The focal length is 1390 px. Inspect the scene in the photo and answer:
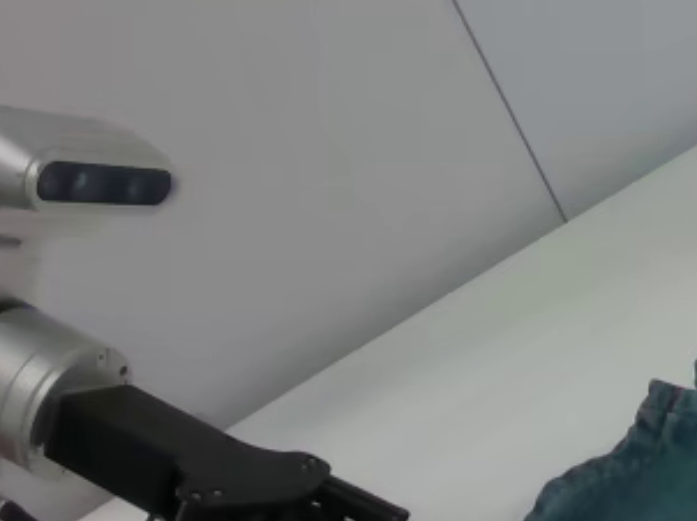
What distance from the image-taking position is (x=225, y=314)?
902 millimetres

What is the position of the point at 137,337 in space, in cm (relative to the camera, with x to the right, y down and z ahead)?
(-13.0, 4.8, 89.2)

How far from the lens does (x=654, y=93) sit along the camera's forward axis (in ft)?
3.038

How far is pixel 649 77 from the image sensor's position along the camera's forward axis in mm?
923

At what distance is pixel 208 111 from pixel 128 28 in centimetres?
6.7

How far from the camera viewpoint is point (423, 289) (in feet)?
3.039

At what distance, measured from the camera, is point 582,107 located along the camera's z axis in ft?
3.016

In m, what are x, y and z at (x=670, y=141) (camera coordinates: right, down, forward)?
(0.219, -0.081, 0.936)

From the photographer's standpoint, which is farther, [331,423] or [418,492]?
[331,423]

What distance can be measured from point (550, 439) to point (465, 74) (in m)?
0.335

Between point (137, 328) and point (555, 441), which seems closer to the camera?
point (555, 441)

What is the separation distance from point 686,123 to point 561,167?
0.305 feet

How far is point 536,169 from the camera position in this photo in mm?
924

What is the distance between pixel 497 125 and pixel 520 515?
38.4 cm

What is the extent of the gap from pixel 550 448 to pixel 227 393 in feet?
1.102

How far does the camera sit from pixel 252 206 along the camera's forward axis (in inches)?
35.06

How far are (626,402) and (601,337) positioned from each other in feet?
0.284

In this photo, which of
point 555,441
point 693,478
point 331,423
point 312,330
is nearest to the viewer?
point 693,478

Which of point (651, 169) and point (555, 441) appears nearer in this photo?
point (555, 441)

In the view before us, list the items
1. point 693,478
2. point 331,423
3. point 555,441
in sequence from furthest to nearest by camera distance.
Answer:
point 331,423 → point 555,441 → point 693,478

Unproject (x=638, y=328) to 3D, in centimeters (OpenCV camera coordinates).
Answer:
(14.5, 3.4, 69.2)

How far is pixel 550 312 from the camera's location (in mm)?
774

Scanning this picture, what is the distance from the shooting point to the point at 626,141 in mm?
931
